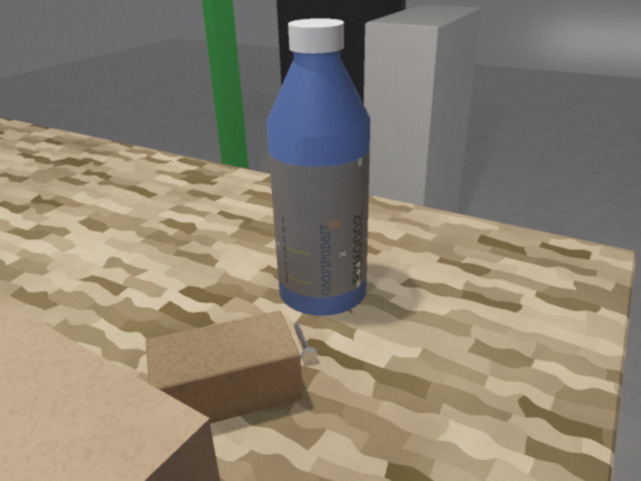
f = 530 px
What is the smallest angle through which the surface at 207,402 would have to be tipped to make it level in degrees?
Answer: 90
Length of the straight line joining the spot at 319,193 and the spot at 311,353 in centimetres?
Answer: 9.3
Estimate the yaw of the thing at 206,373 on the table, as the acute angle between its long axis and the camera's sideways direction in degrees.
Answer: 18
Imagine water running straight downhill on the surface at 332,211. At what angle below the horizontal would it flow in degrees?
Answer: 90
